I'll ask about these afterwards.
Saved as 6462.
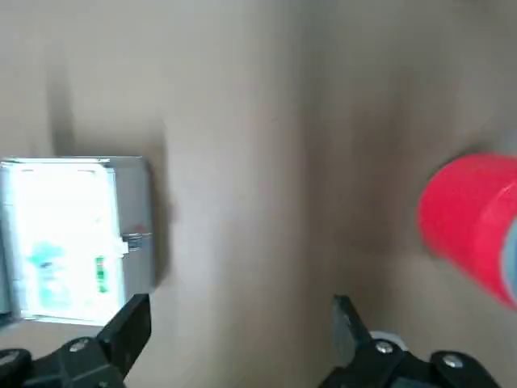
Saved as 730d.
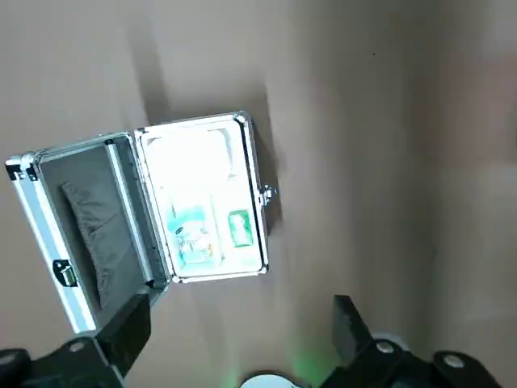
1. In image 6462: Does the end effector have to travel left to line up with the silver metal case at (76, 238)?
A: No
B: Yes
B: Yes
